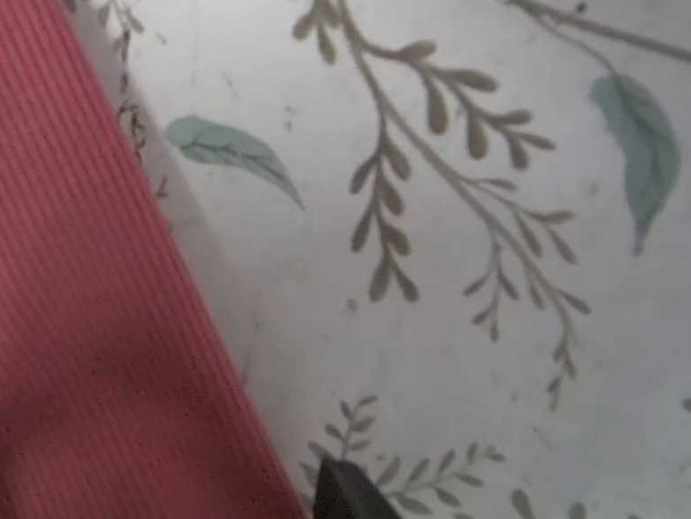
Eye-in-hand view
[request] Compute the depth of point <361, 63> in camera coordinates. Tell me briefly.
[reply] It's about 10 centimetres away.
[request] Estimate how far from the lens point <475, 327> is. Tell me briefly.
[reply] It's roughly 12 centimetres from the lens.
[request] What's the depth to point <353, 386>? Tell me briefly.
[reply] Around 11 centimetres.
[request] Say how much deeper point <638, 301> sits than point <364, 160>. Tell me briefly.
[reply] 2 centimetres farther.
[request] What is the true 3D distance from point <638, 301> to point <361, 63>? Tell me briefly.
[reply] Approximately 6 centimetres.
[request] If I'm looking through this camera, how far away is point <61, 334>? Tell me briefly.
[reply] Looks like 9 centimetres.
